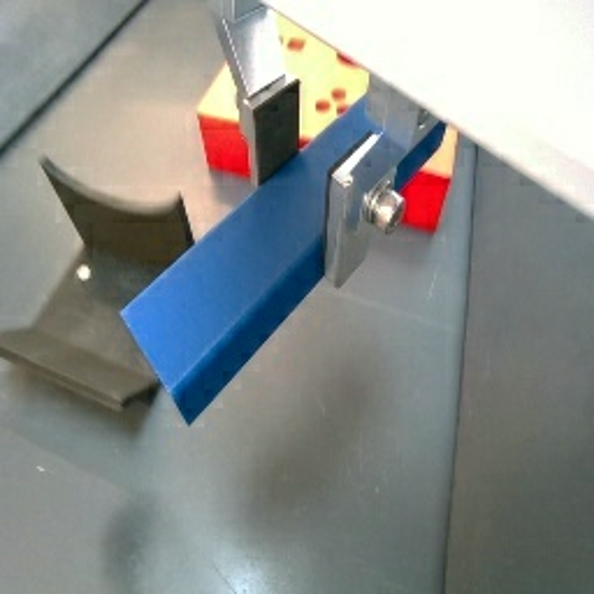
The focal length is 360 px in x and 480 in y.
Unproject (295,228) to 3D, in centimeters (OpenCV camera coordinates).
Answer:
(0.2, -1.9, 13.1)

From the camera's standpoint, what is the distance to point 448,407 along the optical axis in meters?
0.250

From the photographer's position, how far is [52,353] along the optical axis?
25.5 centimetres

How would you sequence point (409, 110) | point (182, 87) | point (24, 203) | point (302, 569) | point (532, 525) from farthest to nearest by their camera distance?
point (182, 87) > point (24, 203) > point (302, 569) > point (532, 525) > point (409, 110)

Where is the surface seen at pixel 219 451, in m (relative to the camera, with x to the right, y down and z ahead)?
(-0.048, 0.078, 0.244)

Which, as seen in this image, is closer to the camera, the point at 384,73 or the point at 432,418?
the point at 384,73

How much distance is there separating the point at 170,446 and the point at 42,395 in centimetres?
10.7

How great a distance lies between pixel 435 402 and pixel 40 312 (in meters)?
0.312

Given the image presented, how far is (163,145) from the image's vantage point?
15.56 inches

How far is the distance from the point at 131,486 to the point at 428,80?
0.248 m

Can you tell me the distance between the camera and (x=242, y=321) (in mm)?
116

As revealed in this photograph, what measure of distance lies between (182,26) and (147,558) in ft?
1.678

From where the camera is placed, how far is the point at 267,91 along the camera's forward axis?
5.03 inches

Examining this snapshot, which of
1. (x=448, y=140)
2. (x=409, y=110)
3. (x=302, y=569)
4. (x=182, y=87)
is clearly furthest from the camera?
(x=182, y=87)

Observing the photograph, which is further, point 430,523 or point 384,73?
point 430,523

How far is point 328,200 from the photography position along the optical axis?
117mm

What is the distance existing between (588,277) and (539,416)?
0.072 meters

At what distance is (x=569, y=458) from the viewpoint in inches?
7.02

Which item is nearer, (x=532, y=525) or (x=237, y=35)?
(x=237, y=35)

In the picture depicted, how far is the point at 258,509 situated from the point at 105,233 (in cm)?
20.7

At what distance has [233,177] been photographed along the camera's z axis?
367 millimetres

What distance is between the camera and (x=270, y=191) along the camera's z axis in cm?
14.0

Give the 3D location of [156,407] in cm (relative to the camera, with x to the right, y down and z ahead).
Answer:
(-9.6, 6.0, 26.0)
